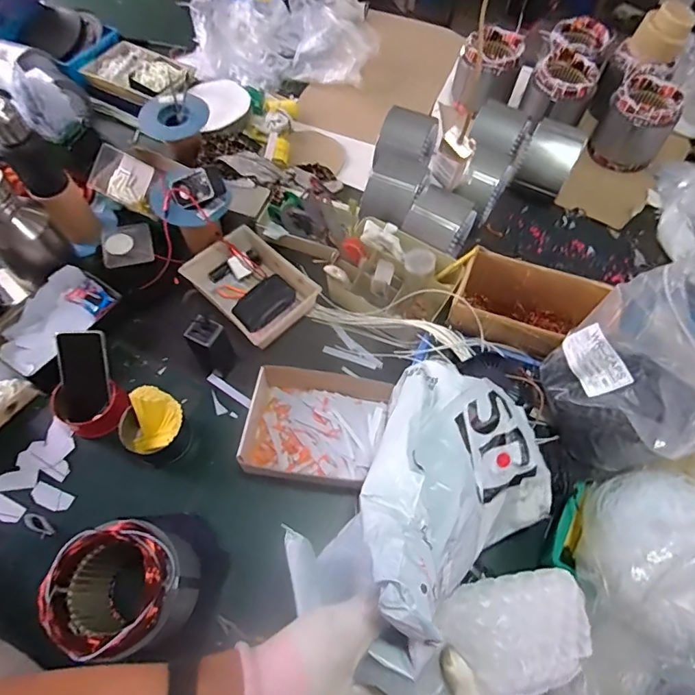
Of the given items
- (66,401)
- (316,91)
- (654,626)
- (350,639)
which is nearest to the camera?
(350,639)

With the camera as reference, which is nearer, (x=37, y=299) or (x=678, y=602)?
(x=678, y=602)

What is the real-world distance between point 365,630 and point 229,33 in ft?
4.945

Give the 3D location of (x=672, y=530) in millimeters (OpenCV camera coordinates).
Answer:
(412, 232, 583)

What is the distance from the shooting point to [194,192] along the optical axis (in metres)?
0.879

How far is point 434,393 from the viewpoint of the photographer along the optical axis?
0.612 meters

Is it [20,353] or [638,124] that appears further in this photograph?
[638,124]

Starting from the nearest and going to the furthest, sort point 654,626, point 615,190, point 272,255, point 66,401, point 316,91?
point 654,626 < point 66,401 < point 272,255 < point 615,190 < point 316,91

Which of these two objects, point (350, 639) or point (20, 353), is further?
point (20, 353)

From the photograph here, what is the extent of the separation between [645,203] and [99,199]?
51.44 inches

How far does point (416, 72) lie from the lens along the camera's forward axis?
51.03 inches

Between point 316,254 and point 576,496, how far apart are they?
67.1cm

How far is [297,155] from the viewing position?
122.8 centimetres

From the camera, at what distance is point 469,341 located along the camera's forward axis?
0.809 meters

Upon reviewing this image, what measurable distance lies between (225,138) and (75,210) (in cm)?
35.7

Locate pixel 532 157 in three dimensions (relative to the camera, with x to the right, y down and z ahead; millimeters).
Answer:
(420, -431, 1045)

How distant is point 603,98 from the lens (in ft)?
3.927

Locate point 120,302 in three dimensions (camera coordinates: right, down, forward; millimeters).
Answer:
(-446, -88, 902)

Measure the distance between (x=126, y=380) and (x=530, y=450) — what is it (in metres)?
0.719

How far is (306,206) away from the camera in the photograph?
102.4 cm

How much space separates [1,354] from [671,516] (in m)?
1.131

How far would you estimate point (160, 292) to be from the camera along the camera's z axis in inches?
37.46

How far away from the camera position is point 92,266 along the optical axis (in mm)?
1013
